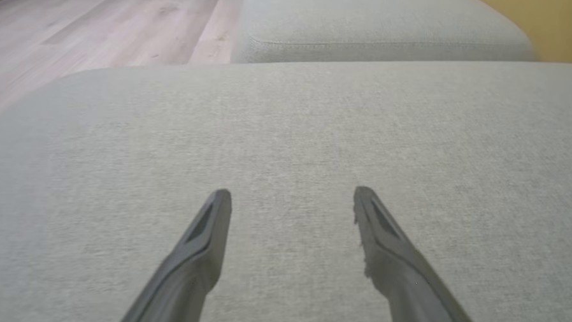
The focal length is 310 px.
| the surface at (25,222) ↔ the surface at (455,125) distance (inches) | 11.9 |
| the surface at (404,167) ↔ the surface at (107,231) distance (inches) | 7.3 |
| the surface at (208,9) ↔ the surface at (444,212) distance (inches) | 75.3 |
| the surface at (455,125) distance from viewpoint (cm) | 24.1 |
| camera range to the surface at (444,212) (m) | 0.178 |
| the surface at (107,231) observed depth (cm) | 17.7 |
